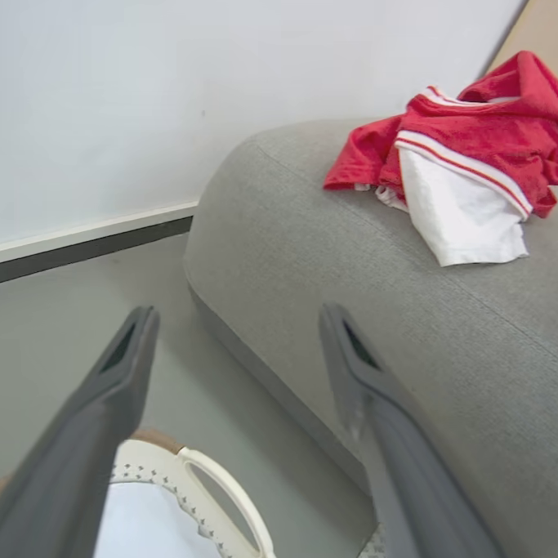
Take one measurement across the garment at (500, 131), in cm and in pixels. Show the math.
True span ≈ 19.3 cm
Endpoints: (412, 219), (555, 78)
Span in pixels = √((555 − 412)² + (219 − 78)²) = 201 px
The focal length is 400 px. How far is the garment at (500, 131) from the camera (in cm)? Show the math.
Depth = focal length × true span ÷ span in pixels = 400 × 19.3 ÷ 201 = 38.4 cm
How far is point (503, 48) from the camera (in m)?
1.279
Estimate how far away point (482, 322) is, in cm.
33.6
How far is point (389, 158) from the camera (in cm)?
38.1
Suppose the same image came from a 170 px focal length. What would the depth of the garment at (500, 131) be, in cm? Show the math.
Depth = focal length × true span ÷ span in pixels = 170 × 19.3 ÷ 201 = 16.3 cm
